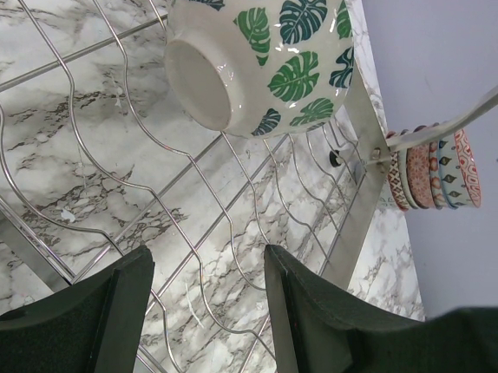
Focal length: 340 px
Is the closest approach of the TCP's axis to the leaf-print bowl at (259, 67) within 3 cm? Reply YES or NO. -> NO.
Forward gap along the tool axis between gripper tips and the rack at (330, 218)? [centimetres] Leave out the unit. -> 19.1
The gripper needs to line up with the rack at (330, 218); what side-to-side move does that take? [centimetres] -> 14.8 to the right
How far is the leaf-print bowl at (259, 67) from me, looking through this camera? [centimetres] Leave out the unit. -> 15.7
